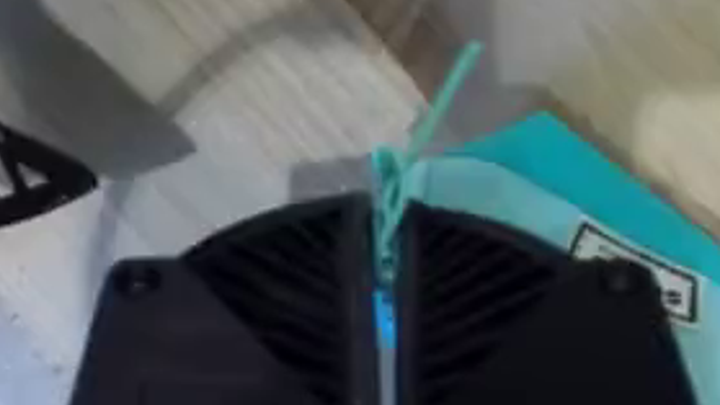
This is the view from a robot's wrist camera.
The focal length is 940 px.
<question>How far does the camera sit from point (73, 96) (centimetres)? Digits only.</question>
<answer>27.5</answer>
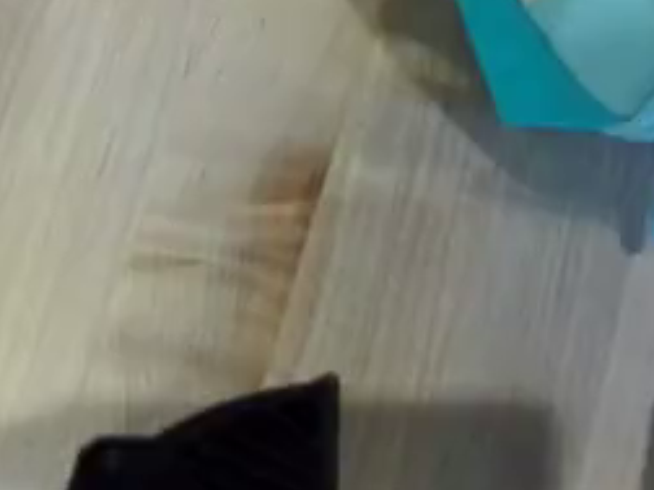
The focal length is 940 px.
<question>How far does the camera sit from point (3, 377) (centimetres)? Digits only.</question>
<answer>25.4</answer>
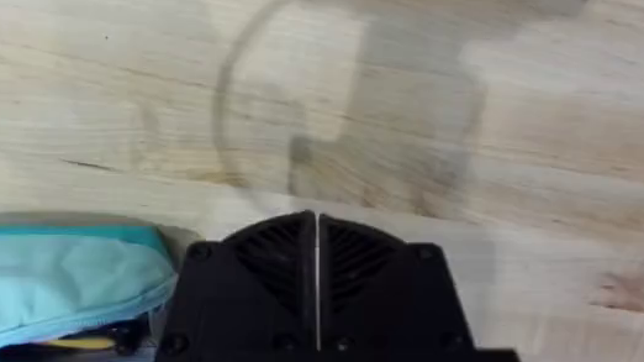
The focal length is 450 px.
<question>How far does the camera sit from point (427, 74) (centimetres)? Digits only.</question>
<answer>28.0</answer>
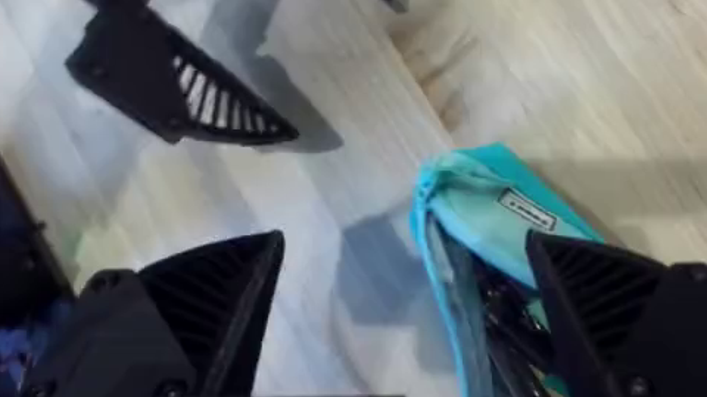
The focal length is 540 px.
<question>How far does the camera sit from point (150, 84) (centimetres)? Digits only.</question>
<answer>23.9</answer>
